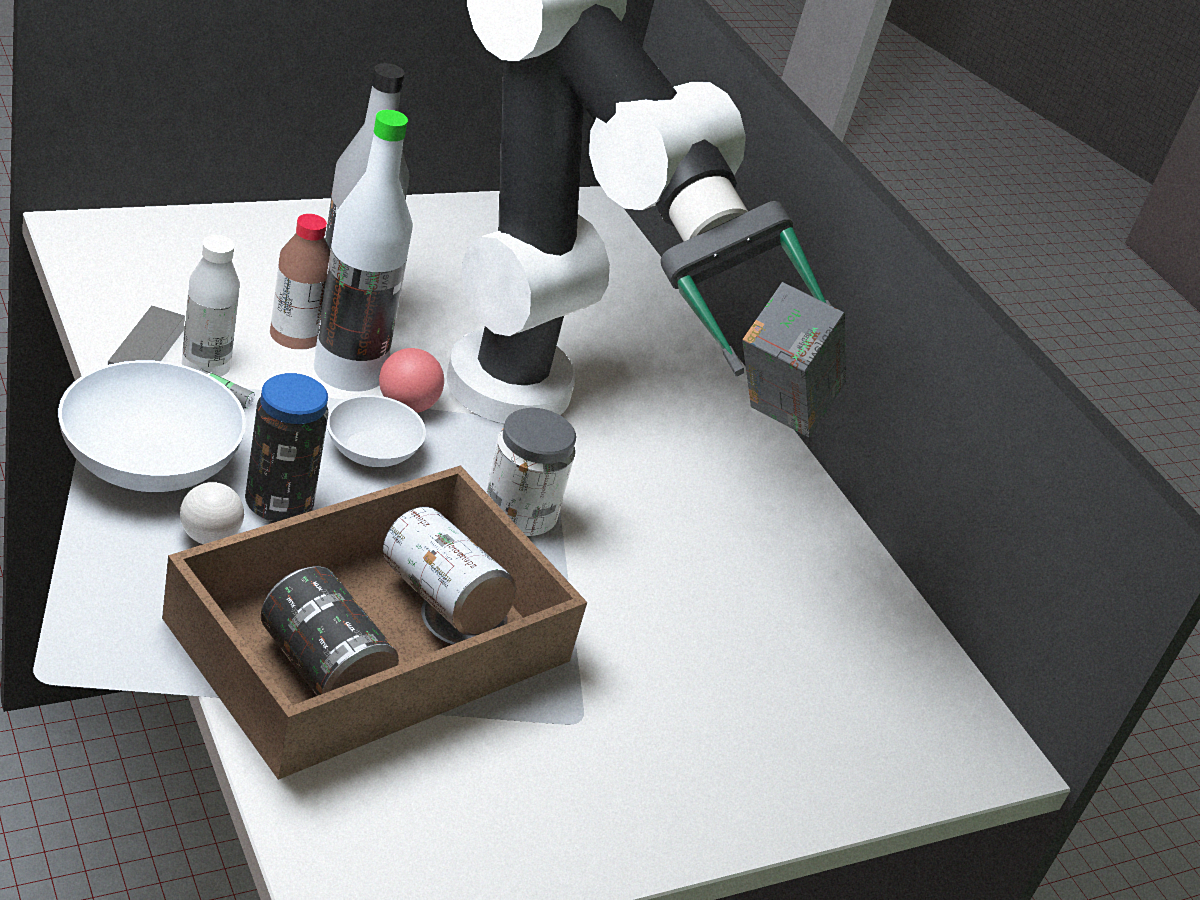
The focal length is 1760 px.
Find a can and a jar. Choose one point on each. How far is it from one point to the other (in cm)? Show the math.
Can: pixel (449, 571), depth ≈ 152.6 cm
Jar: pixel (532, 468), depth ≈ 165.0 cm
Gap in the image plane ≈ 11.0 cm
Depth gap = 165.0 - 152.6 = 12.4 cm
Distance = √(gap in the image plane² + depth gap²) = √(11.0² + 12.4²) = 16.6 cm
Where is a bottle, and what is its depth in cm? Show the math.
Position in the image: (301, 285)
Opposite edges: (277, 277), (324, 284)
Size in pixels = √((324 - 277)² + (284 - 277)²) = 48 px
True size ≈ 4.9 cm
Distance = focal length × true size / size in pixels = 1760 × 4.9 / 48 = 179.7 cm
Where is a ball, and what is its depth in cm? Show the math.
Position in the image: (412, 378)
Opposite edges: (384, 364), (441, 391)
Size in pixels = √((441 - 384)² + (391 - 364)²) = 63 px
True size ≈ 6.3 cm
Distance = focal length × true size / size in pixels = 1760 × 6.3 / 63 = 176.0 cm
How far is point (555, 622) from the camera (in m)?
1.53
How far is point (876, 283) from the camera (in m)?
1.78
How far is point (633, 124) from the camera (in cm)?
164.3
